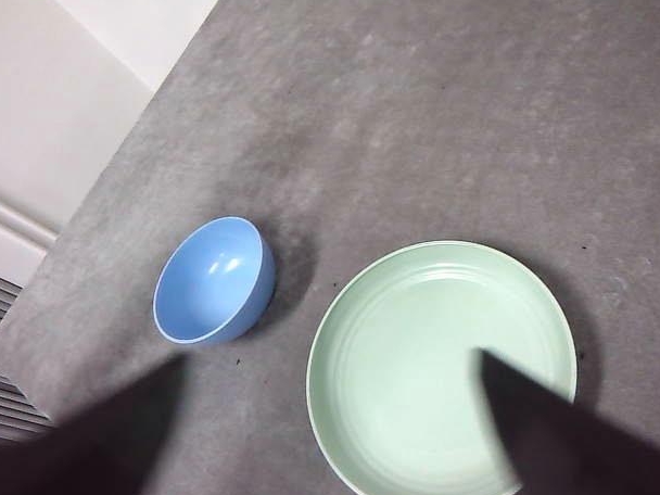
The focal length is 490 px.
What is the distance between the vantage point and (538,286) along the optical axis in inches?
13.26

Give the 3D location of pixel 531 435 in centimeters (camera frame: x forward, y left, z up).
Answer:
(9.0, -3.7, -3.5)

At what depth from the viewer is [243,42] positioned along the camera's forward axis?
79.6 cm

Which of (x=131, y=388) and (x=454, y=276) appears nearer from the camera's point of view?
(x=131, y=388)

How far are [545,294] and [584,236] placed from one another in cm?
6.8

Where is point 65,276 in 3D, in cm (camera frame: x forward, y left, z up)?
(71.5, 38.3, -4.2)

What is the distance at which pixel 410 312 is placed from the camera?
0.400 metres

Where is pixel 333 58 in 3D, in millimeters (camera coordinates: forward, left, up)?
(647, -5, 250)

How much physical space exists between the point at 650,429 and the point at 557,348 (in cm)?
6.7

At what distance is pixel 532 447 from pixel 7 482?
0.281ft

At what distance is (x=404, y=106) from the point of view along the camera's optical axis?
53.3 cm

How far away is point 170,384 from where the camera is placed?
10.6 cm

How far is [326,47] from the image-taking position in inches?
26.30

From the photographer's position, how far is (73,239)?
758 millimetres

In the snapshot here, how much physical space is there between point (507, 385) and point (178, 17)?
3.758ft

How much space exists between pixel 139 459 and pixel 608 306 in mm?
330

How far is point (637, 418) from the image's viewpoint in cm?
29.5

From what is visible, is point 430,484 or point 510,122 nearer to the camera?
point 430,484

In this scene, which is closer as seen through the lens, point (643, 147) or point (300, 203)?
point (643, 147)

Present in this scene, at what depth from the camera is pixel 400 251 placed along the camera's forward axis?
16.05 inches

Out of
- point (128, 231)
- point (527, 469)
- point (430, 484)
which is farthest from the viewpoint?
point (128, 231)

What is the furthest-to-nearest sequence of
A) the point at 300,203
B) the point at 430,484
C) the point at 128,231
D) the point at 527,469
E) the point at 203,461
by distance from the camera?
the point at 128,231, the point at 300,203, the point at 203,461, the point at 430,484, the point at 527,469

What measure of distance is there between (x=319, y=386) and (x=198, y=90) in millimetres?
582
